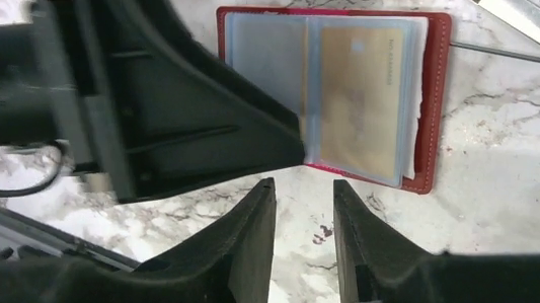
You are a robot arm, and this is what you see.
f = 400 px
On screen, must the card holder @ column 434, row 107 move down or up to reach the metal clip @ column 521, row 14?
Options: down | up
up
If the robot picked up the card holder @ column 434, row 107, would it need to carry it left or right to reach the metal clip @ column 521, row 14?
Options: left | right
right
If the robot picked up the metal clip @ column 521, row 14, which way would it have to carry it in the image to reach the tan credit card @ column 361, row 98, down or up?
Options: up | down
down
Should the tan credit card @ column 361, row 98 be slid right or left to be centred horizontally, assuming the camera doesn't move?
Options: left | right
left
